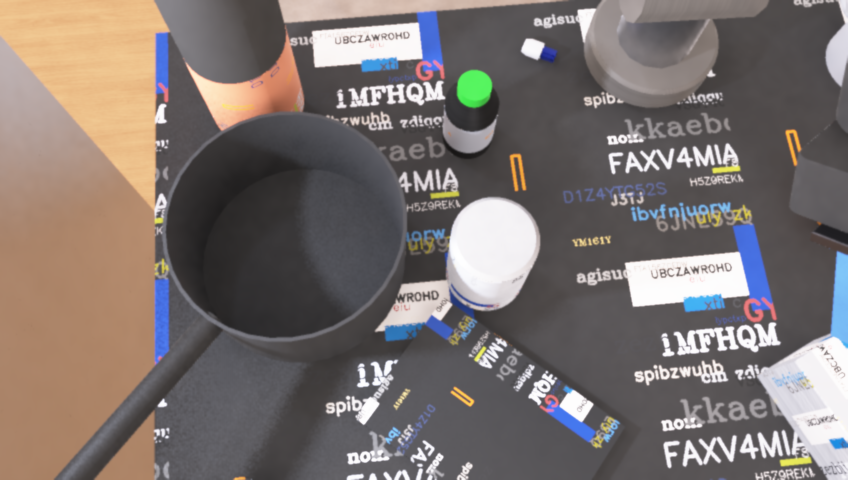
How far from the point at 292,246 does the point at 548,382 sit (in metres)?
0.271

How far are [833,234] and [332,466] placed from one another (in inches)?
18.39

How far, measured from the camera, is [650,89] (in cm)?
79.1

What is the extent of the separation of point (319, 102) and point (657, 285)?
1.250 ft

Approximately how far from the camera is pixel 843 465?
2.210 feet

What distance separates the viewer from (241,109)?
692 mm

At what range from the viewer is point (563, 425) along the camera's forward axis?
2.333 ft

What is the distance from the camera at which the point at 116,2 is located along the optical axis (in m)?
1.845

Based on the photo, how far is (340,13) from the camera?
1.377 meters

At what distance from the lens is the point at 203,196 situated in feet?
2.374

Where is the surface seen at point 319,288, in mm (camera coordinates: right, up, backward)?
(-98, -46, -753)

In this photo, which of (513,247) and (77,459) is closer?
(77,459)

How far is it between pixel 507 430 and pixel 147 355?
28.34 inches

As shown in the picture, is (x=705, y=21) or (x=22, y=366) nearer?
(x=705, y=21)

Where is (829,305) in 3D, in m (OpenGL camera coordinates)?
(0.384, -0.062, -0.760)

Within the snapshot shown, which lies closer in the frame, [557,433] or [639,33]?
[557,433]

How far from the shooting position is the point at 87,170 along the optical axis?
1.049m

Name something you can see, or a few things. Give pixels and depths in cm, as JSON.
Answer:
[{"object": "bottle", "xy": [470, 115], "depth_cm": 72.5}, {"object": "book", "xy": [485, 409], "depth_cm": 71.4}]
